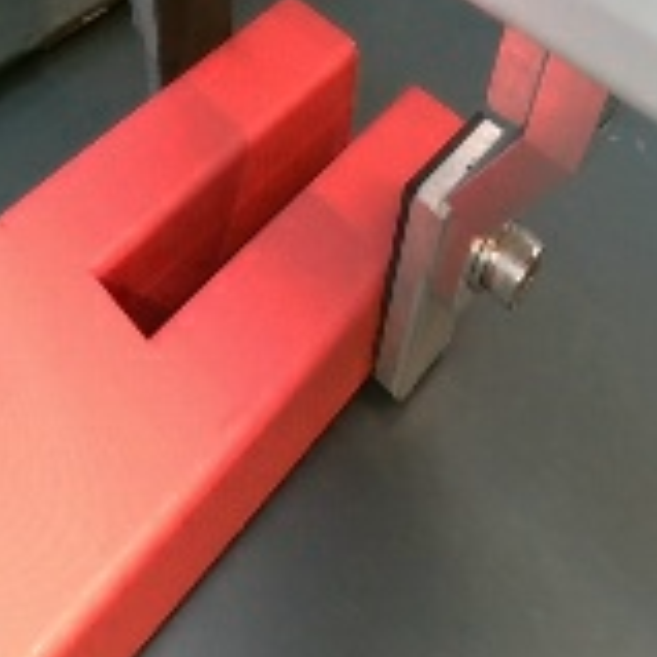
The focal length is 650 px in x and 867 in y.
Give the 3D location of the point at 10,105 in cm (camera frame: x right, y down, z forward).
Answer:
(-9.0, -4.7, 17.4)

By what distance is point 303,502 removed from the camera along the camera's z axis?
0.415 ft

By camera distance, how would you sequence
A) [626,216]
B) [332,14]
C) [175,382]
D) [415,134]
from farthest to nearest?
[332,14]
[626,216]
[415,134]
[175,382]

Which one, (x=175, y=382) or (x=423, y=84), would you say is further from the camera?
(x=423, y=84)

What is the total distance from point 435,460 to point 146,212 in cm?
7.0

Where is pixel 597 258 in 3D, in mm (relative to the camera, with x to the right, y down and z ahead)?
(63, -12, 163)

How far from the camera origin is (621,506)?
132 millimetres

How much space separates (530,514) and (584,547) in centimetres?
1.0

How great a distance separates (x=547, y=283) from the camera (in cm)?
15.8

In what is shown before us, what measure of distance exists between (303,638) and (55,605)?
0.144 feet

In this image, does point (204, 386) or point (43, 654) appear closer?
point (43, 654)

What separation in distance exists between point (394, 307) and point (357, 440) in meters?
0.023

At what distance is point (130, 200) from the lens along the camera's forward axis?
130 millimetres

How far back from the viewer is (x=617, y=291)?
0.521 feet

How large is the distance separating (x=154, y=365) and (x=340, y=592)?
46 mm

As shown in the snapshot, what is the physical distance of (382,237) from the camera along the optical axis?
133mm

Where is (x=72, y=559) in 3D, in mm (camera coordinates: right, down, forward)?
(-39, 27, 95)

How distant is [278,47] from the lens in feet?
0.522

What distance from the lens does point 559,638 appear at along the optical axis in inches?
4.67

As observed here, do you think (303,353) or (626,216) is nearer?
(303,353)

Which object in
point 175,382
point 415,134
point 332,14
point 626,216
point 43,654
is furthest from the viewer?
point 332,14

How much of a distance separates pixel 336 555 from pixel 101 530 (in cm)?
4.5

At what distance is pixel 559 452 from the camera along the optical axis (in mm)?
137
